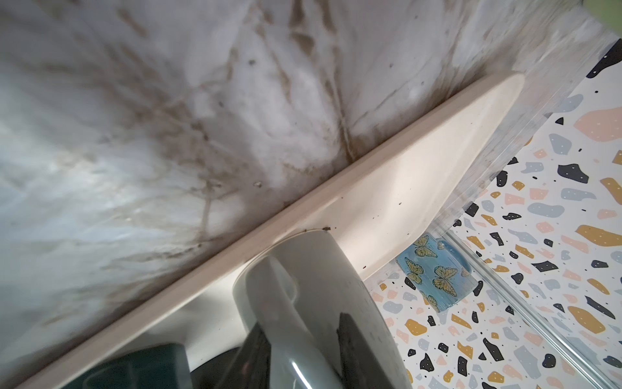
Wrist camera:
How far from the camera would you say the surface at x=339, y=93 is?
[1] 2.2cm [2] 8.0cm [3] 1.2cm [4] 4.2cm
2
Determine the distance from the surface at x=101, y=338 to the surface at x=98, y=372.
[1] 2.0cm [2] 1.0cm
1
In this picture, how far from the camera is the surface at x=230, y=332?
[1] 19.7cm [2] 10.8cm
1
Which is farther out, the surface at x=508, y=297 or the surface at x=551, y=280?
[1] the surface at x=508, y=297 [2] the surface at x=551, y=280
1
